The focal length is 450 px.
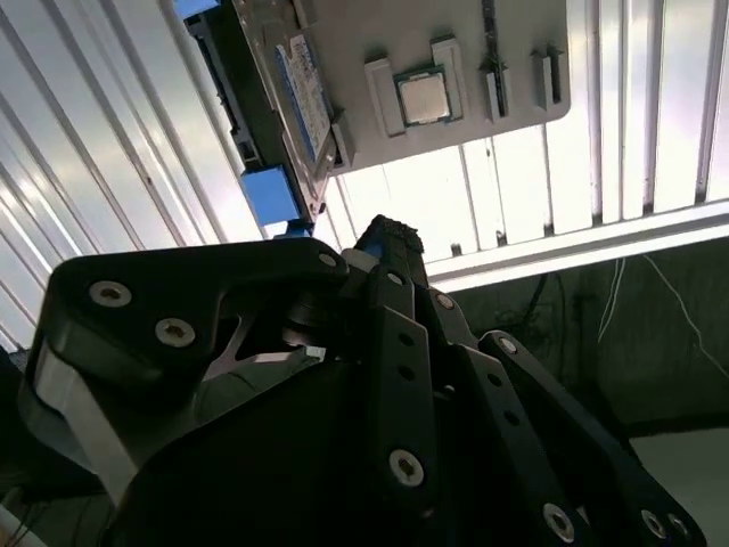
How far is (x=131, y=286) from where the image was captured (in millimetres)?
76

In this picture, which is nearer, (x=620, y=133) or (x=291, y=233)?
(x=291, y=233)

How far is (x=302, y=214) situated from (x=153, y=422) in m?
0.157

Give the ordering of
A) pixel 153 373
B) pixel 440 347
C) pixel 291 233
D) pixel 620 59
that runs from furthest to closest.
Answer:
pixel 620 59
pixel 291 233
pixel 440 347
pixel 153 373

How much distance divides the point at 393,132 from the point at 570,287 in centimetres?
122.9

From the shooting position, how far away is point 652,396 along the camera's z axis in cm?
161.1

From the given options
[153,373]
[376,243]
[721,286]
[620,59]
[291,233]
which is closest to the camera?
[153,373]

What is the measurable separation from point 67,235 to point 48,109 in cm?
11.5

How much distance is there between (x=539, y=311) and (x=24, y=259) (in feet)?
4.413

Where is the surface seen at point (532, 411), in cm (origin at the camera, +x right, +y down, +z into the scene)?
(3.9, 3.2, 10.4)

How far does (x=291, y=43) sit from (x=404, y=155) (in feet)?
0.436

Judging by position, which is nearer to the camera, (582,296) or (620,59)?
(620,59)

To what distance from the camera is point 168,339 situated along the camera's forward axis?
7.0cm

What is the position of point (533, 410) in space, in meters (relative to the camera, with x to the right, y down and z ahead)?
(0.039, 0.032, 0.104)

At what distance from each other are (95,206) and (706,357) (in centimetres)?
182.2

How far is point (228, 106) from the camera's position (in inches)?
7.64

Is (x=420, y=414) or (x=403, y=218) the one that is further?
(x=403, y=218)

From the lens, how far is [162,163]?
37.4 centimetres

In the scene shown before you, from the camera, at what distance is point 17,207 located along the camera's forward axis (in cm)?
40.2

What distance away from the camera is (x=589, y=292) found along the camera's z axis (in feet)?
4.562

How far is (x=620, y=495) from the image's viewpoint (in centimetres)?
8.1

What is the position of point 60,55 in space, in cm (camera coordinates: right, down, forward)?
(-22.4, -16.1, 33.2)

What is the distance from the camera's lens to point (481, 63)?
0.312 m
